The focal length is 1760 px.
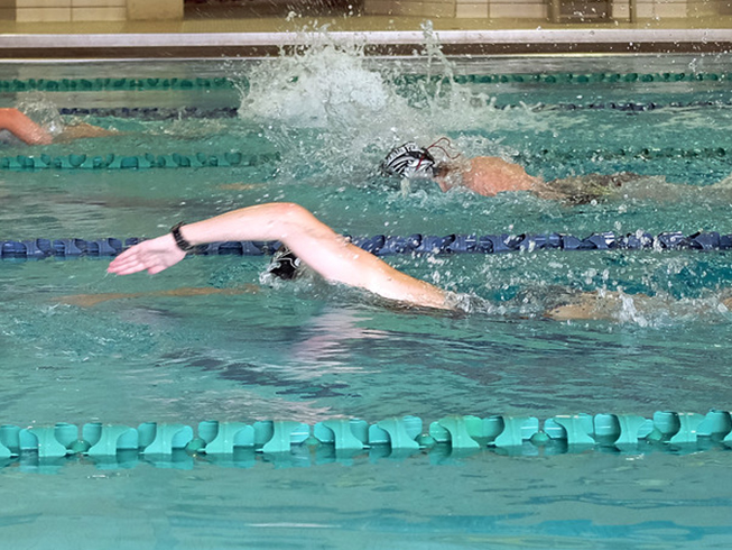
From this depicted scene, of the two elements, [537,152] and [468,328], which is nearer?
[468,328]

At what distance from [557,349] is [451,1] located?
9083mm

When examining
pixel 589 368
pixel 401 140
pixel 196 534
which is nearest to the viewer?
pixel 196 534

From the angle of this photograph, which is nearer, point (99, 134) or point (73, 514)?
point (73, 514)

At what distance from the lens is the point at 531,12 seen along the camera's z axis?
12.1m

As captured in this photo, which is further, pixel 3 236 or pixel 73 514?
pixel 3 236

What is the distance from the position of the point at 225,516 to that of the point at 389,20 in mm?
9616

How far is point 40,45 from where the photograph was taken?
10615 mm

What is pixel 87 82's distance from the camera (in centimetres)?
875

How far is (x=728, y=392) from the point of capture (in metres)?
2.89

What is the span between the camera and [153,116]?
724 cm

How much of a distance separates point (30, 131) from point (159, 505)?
396 cm

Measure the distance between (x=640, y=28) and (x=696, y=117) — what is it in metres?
3.77

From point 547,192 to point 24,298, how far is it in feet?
5.51

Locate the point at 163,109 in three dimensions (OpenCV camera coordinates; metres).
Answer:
(-0.84, -0.69, 7.43)

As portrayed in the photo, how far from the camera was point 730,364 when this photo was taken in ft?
10.1

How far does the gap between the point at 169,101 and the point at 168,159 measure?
200cm

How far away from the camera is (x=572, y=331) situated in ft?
11.1

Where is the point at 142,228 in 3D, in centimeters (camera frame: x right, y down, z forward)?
(-58, -12, 471)

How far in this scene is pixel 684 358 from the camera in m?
3.13

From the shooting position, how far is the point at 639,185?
502cm

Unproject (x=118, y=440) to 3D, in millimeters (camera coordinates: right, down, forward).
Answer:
(-365, 245, 2662)

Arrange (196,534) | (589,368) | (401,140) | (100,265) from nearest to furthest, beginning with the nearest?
(196,534), (589,368), (100,265), (401,140)
